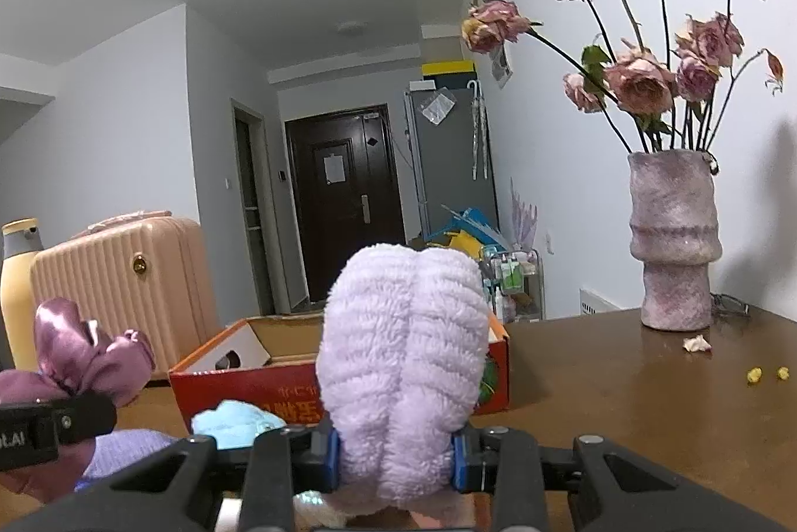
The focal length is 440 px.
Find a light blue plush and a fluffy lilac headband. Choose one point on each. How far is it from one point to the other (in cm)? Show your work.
Light blue plush: pixel (235, 420), depth ≈ 33.3 cm
Fluffy lilac headband: pixel (401, 354), depth ≈ 11.6 cm
Offset across the image ≈ 15.5 cm
Depth offset = 33.3 − 11.6 = 21.7 cm
Total distance = √(offset across the image² + depth offset²) = √(15.5² + 21.7²) = 26.7 cm
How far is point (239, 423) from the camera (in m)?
0.330
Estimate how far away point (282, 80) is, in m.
4.282
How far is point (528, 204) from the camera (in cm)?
214.8
